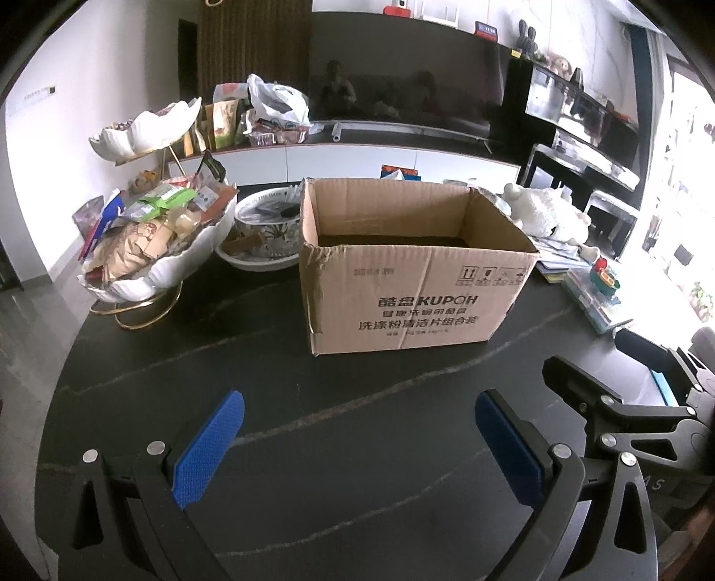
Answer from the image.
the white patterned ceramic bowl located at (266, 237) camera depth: 38.9 cm
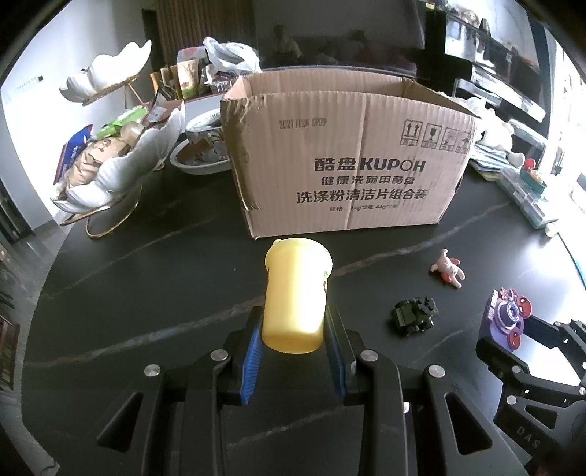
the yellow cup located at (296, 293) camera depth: 10.9 cm
